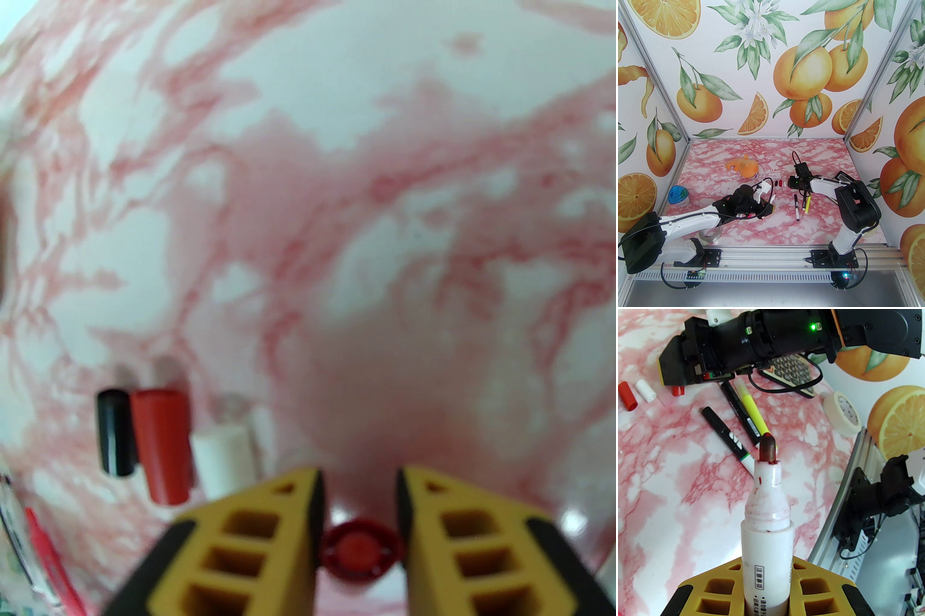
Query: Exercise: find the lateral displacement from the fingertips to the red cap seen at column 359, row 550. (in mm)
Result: The off-center distance of the red cap seen at column 359, row 550 from the gripper centerline is 3 mm left.
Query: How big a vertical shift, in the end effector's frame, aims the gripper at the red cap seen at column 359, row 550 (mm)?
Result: To line the gripper up with the red cap seen at column 359, row 550 in its own frame, it must move 15 mm down.
